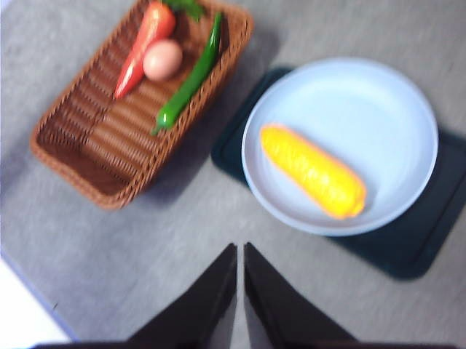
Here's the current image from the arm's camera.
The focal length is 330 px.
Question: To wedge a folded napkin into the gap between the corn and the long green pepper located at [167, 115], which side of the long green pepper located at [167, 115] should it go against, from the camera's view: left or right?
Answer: right

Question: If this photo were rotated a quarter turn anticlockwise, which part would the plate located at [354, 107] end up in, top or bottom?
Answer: top

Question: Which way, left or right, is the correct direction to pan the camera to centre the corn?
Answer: right

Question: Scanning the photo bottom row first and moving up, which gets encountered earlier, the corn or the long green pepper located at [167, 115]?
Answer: the corn

